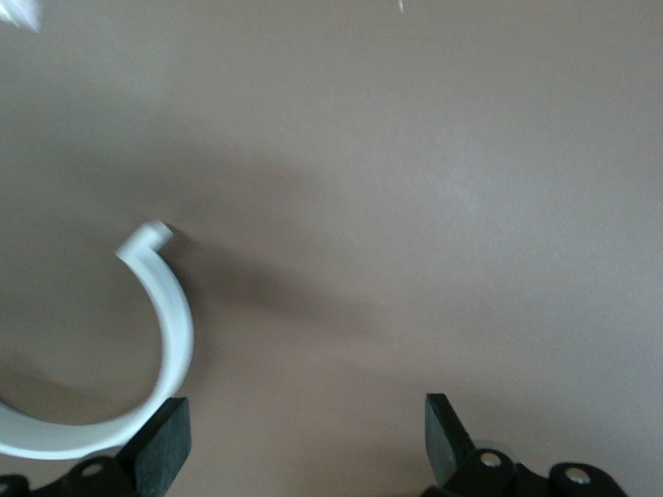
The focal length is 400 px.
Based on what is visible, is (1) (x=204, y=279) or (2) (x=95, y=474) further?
(1) (x=204, y=279)

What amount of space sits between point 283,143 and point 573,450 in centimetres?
30.9

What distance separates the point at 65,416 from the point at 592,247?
0.38m

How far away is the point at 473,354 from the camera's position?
0.28 metres

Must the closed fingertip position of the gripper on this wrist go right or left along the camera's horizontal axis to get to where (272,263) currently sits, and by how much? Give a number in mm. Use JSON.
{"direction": "left", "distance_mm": 29}

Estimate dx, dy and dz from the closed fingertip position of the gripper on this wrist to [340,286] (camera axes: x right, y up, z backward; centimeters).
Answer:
(1.4, 4.0, -10.0)

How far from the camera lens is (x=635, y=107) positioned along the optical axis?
0.25 meters

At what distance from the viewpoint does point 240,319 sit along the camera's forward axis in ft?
0.87

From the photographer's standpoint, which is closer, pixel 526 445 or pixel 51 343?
pixel 51 343

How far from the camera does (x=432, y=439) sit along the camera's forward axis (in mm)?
137

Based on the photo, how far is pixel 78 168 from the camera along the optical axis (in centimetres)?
24.0

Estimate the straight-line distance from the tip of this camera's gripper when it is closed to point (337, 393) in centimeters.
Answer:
12.2

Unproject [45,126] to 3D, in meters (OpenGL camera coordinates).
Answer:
(-0.170, 0.074, -0.234)

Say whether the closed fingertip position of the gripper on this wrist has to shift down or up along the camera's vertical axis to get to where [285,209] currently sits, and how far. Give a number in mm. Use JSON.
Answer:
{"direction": "up", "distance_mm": 89}

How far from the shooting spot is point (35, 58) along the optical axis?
0.23 meters

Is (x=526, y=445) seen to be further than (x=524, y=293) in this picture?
Yes

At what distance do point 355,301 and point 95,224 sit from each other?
17.1 centimetres

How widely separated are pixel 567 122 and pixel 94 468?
0.29 metres

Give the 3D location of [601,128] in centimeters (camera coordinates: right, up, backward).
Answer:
(17.0, 7.9, -25.4)

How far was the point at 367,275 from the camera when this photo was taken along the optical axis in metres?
0.26

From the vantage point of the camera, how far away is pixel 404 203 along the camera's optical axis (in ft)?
0.84

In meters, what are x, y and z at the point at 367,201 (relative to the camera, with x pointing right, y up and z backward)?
(0.021, 0.033, -0.254)

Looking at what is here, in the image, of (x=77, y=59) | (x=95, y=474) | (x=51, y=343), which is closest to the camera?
(x=95, y=474)

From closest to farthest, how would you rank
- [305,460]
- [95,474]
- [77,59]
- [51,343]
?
1. [95,474]
2. [77,59]
3. [51,343]
4. [305,460]

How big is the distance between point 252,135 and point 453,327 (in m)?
0.18

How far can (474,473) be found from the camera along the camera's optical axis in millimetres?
99

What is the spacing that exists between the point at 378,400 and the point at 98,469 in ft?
0.68
